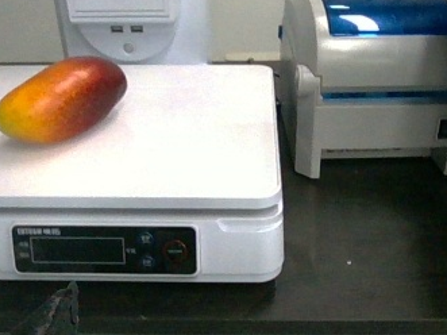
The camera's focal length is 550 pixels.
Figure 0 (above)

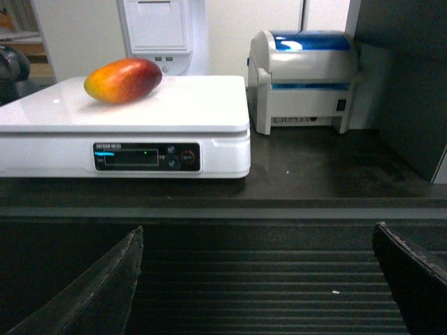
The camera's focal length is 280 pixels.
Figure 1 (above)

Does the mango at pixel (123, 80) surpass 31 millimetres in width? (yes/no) Yes
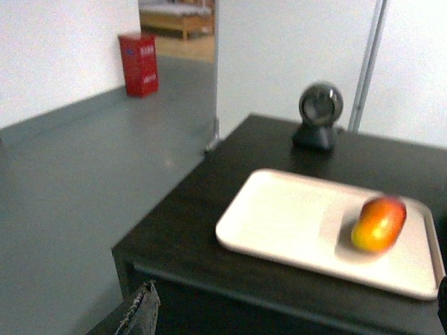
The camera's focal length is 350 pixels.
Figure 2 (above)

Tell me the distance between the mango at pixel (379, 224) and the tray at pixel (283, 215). 145 millimetres
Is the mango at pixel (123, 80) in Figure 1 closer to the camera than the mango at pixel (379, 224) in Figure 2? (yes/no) Yes
